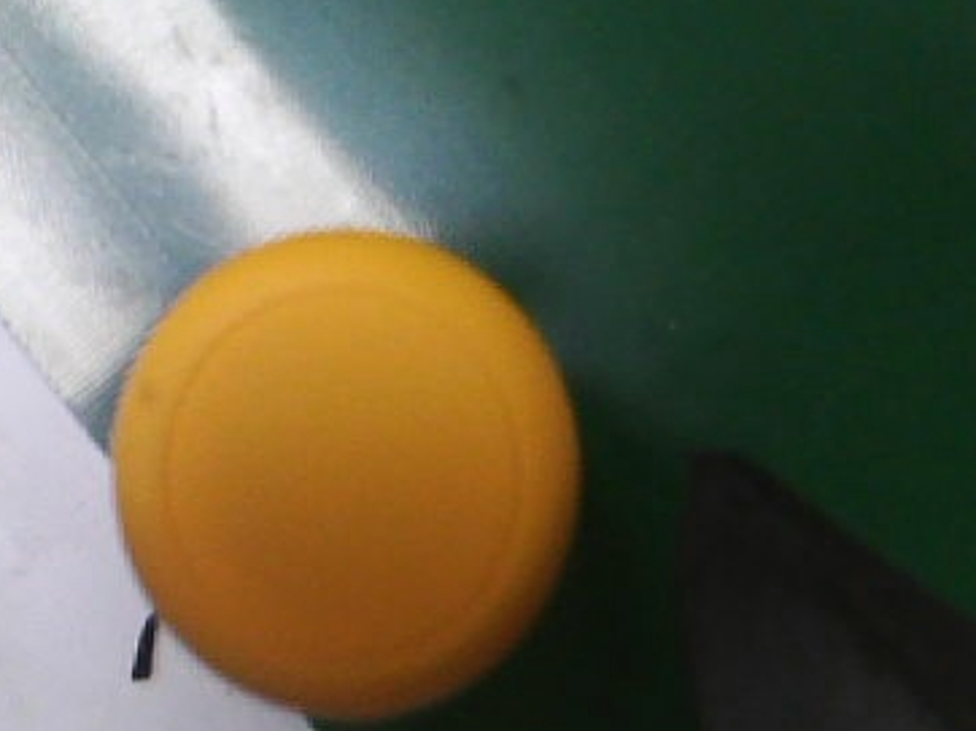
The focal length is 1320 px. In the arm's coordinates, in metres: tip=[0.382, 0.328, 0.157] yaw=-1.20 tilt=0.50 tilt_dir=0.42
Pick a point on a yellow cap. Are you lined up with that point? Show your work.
Yellow cap: pixel (349, 470)
Going straight down, the gripper lands at: (333, 576)
Error right in the image ~ 0.001 m
Error up in the image ~ 0.009 m
Image right, in the arm's axes = (cos(yaw), sin(yaw)) = (cos(-1.20), sin(-1.20)) = (0.362, -0.932)
Image up, in the arm's axes = (-sin(yaw), cos(yaw)) = (0.932, 0.362)
Move = error right * image right + error up * image up = 0.001 * (0.362, -0.932) + 0.009 * (0.932, 0.362) = (0.009, 0.002) m
Goal = tip + move = (0.382, 0.328) + (0.009, 0.002) = (0.391, 0.330) m
Distance to move = sqrt(0.009**2 + 0.002**2) = 0.009 m
Lined up (within 0.02 m)? 0.009 < 0.02, so yes
